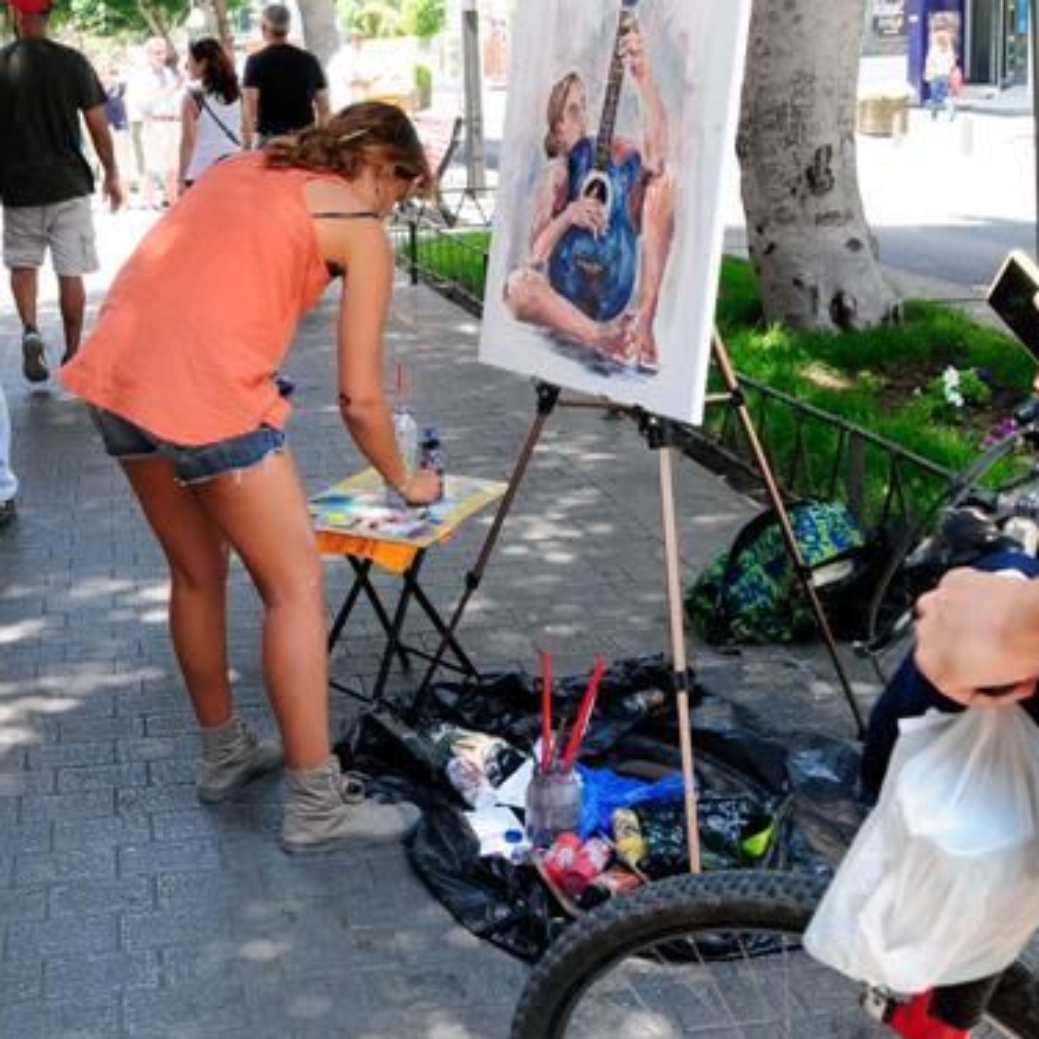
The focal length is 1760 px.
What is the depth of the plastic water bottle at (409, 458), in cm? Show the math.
Edge pixels: (405, 404), (405, 504)
Real size: about 31.4 cm
Size in the image = 504 - 404 = 100 px
Depth = focal length * real size / size in the image = 1760 * 31.4 / 100 = 552.6 cm
